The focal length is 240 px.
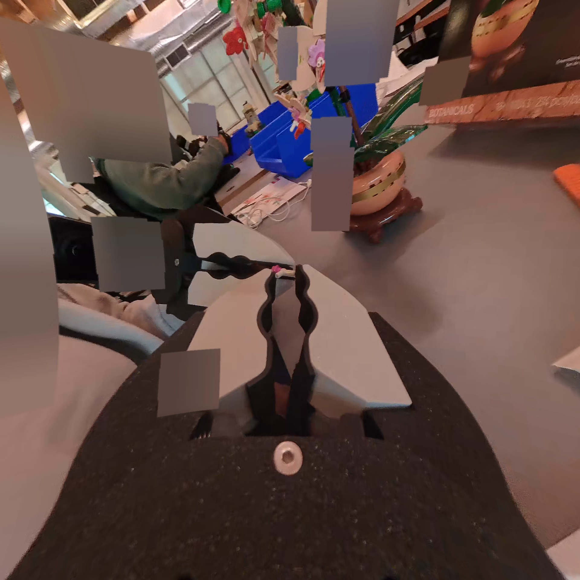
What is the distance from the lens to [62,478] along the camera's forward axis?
6.26 inches

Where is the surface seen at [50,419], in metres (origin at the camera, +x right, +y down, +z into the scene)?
(-0.175, 0.095, 0.178)

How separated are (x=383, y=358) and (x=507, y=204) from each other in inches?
9.50

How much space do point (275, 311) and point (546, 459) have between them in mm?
227

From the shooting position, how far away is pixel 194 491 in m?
0.045

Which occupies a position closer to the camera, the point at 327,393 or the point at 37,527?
the point at 327,393

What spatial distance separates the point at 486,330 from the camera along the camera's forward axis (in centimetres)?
15.9

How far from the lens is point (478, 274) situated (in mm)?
189

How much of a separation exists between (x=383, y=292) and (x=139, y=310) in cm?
33.0

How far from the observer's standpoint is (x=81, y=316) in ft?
0.880

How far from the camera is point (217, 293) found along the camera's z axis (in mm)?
171

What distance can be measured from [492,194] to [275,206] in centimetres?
37.9

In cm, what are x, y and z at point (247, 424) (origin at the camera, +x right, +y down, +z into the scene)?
(-3.3, 10.4, 18.8)

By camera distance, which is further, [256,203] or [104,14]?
[104,14]

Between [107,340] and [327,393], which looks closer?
[327,393]

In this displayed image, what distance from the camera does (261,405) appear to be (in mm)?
74

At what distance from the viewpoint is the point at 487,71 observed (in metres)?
0.254
